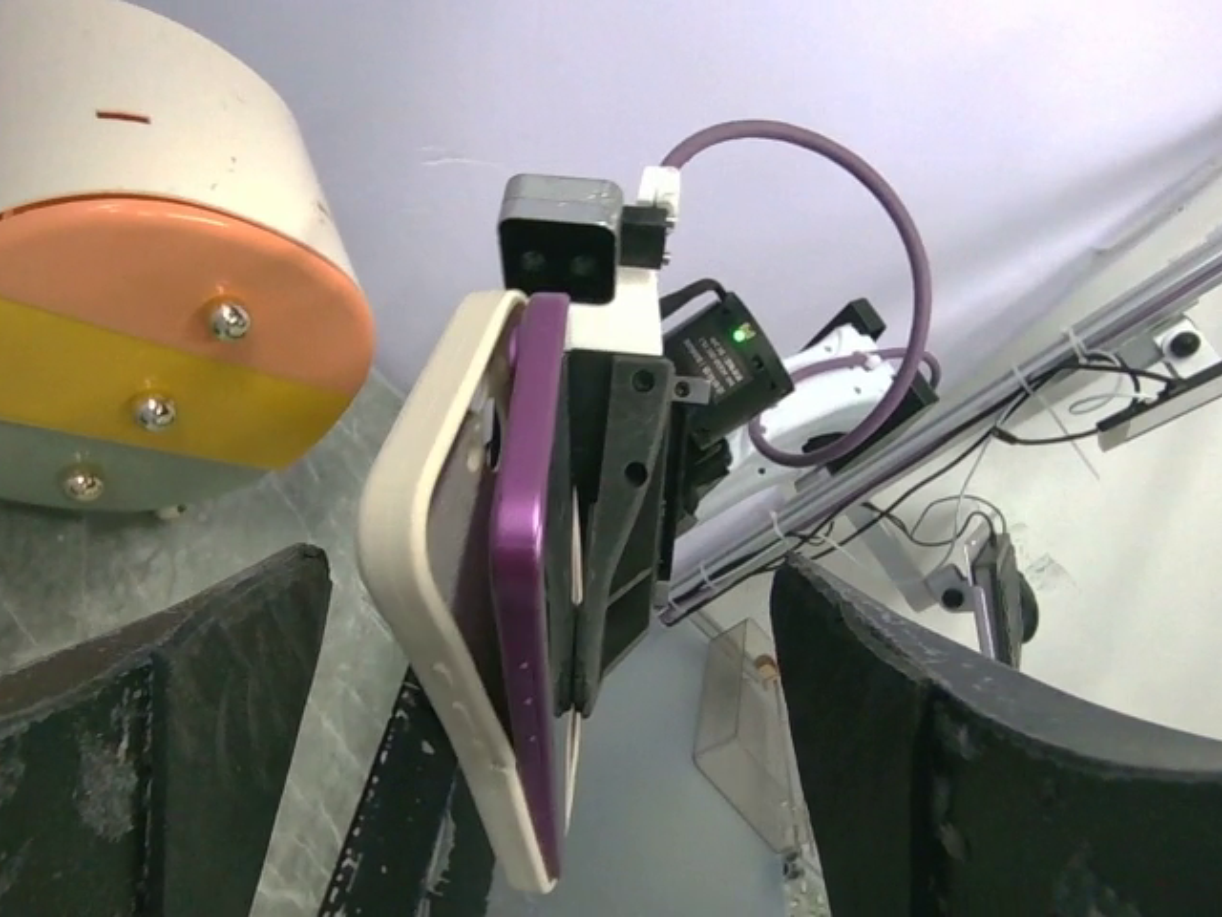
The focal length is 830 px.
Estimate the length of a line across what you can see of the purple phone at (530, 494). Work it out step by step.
Real span ~ 10.4 cm
Edges: (530, 300), (530, 805)
Span in pixels = 805 - 300 = 505 px
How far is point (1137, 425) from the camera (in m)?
0.81
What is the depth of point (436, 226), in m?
0.83
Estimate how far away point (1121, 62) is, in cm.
73.9
